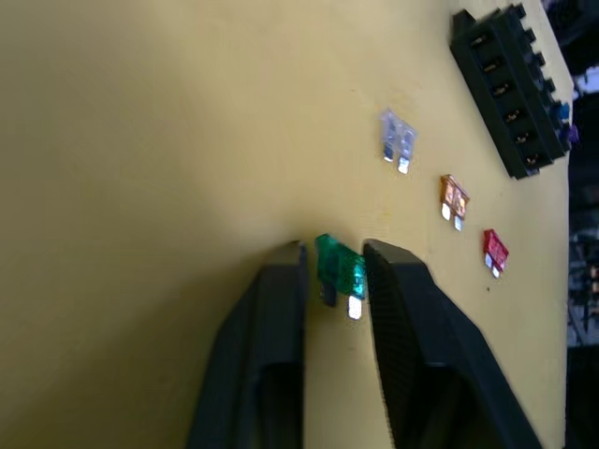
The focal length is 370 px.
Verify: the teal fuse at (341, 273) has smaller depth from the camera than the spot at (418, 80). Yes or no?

Yes.

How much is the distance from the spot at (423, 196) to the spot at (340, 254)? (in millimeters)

About 65 mm.

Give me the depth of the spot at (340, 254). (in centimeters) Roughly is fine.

10 cm.

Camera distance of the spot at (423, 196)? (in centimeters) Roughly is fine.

The depth is 15 cm.

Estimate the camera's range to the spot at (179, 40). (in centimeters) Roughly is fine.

Around 9 cm.

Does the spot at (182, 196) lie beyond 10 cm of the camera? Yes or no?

No.

